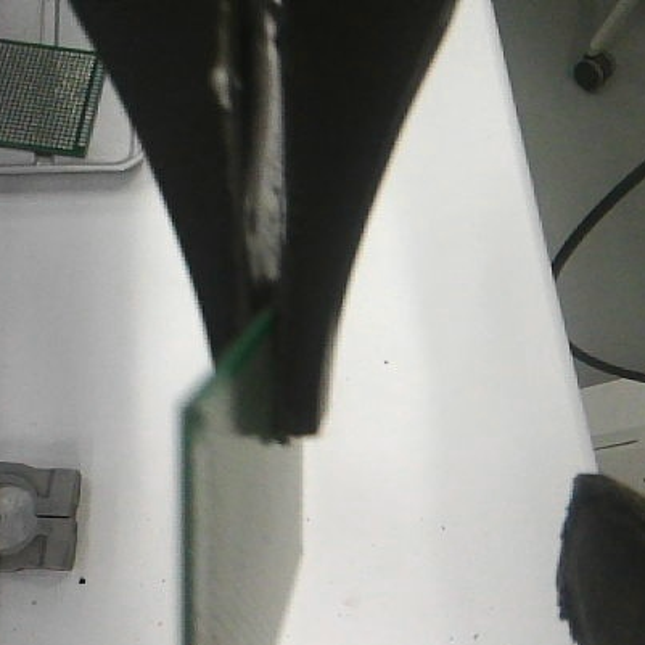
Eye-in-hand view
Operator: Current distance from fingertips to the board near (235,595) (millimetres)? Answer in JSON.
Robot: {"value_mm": 12}
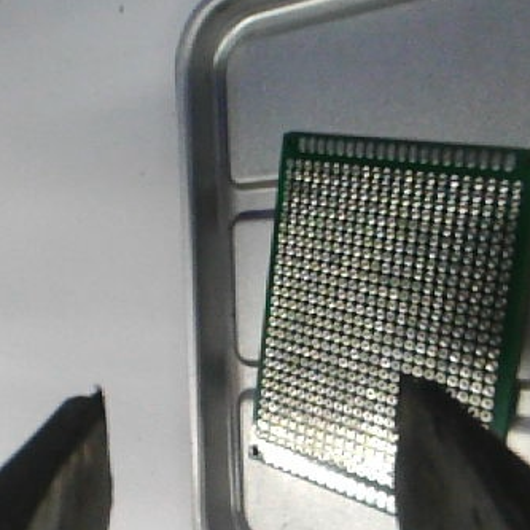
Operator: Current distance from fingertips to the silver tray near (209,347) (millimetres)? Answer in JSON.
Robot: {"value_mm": 88}
